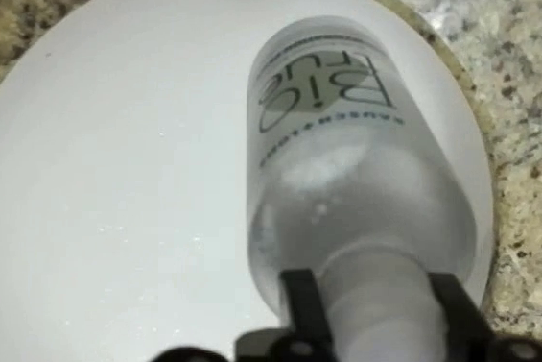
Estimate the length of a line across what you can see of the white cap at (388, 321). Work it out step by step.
Real size: about 2.3 cm
Edge pixels: (333, 335), (442, 309)
Apparent size = sqrt((442 - 333)^2 + (335 - 309)^2) = 112 px
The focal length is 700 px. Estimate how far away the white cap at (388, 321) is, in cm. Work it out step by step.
Depth = focal length * real size / apparent size = 700 * 2.3 / 112 = 14.4 cm
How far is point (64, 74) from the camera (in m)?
0.384
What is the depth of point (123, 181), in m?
0.415
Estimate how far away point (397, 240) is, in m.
0.157
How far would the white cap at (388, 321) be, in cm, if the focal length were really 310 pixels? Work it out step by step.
Depth = focal length * real size / apparent size = 310 * 2.3 / 112 = 6.4 cm
